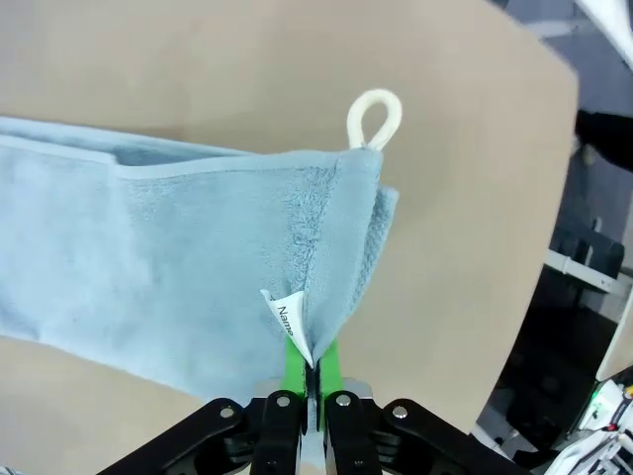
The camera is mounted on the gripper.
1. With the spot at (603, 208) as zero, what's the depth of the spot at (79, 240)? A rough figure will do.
-1570 mm
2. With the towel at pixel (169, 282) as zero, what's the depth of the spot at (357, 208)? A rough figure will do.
-102 mm
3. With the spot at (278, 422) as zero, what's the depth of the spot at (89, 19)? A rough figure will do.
84 mm
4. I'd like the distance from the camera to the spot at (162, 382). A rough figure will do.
254 mm
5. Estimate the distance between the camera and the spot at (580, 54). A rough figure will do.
1375 mm
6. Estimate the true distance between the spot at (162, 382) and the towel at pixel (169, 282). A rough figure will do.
88 mm
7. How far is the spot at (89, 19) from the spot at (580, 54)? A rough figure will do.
2186 mm
